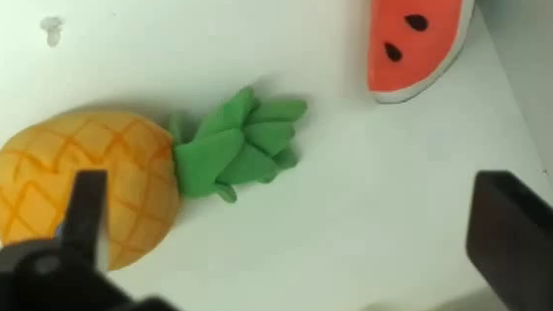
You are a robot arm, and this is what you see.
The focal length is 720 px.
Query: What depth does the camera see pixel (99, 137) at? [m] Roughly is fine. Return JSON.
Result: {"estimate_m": 0.34}
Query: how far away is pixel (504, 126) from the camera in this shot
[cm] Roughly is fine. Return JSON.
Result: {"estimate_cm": 44}
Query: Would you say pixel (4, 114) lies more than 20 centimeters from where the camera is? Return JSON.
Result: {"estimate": true}
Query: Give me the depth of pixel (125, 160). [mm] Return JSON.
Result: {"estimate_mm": 341}
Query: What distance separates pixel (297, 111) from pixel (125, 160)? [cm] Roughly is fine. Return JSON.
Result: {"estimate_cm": 11}
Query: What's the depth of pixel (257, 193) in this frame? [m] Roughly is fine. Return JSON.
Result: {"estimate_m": 0.42}
